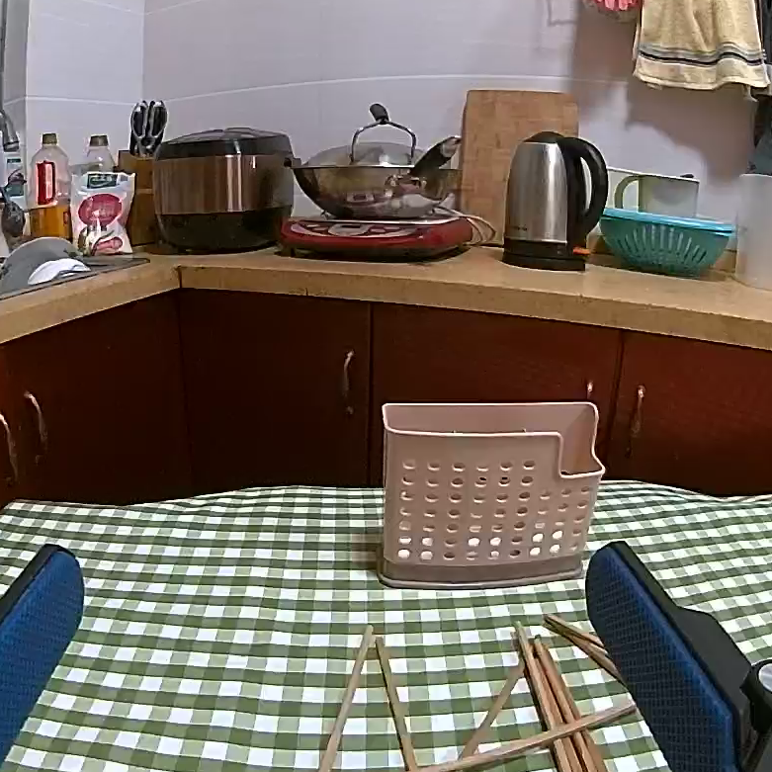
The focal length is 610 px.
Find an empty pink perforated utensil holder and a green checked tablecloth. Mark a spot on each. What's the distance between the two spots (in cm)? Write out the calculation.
Empty pink perforated utensil holder: at (485, 499), depth: about 46.6 cm
Green checked tablecloth: at (189, 633), depth: about 43.6 cm
Difference in the image plane: about 25.4 cm
Depth difference = 46.6 - 43.6 = 3.0 cm
Distance = sqrt(difference in the image plane^2 + depth difference^2) = sqrt(25.4^2 + 3.0^2) = 25.6 cm
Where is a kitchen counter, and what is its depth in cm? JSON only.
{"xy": [436, 282], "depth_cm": 84.0}
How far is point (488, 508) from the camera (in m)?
0.468
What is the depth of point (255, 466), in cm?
108.2
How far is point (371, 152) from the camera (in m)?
0.993
